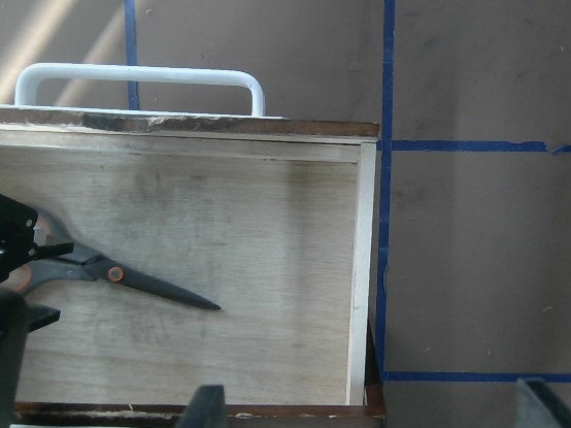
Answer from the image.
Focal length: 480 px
Q: Where is the handle at (33, 74) left-right relative to the gripper fingers, and how far?
A: left: 21.1cm
Q: Where is the scissors at (86, 263) left-right relative to the gripper fingers, and how far?
A: left: 19.6cm
Q: how about the handle at (33, 74), up or down from the tool axis in the gripper cam?
A: up
Q: remaining end effector advance to the scissors at (86, 263)?
A: 19.3cm
Q: Project the fingertip-to-handle at (33, 74) vector onto the approach axis: how long is it?
A: 16.8cm
